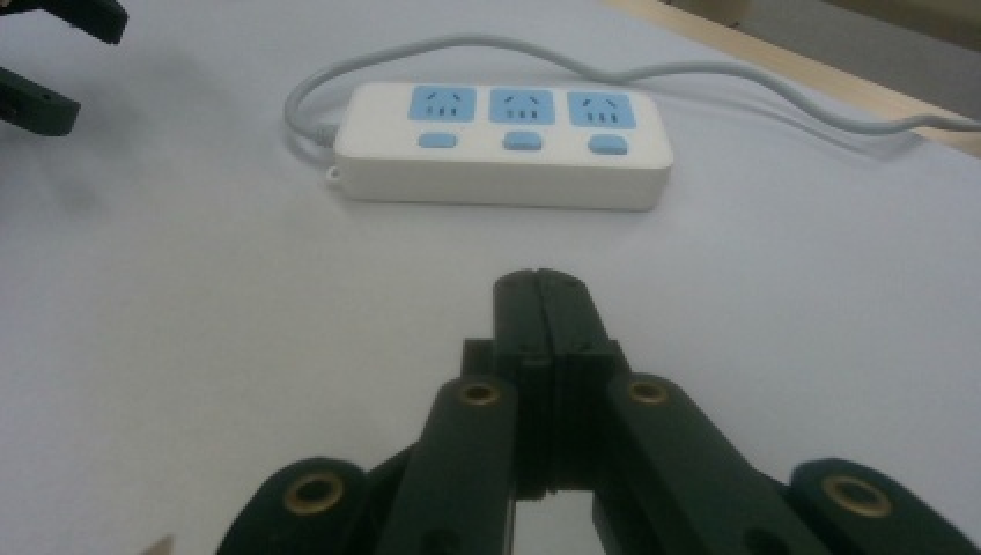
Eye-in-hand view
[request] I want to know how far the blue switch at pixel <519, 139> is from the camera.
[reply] 24.6 cm
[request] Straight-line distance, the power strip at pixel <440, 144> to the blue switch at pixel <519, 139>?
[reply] 3.9 cm
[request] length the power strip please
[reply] 16.6 cm
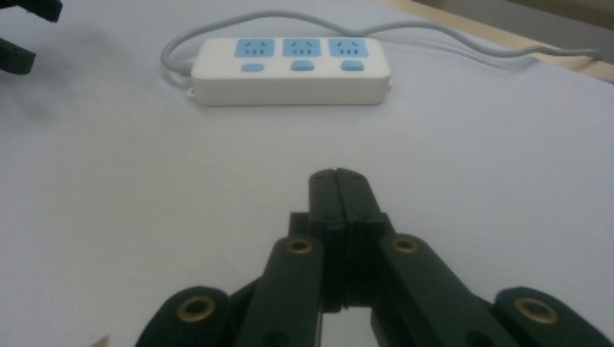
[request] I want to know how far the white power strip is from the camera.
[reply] 26.2 cm
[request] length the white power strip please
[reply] 16.4 cm
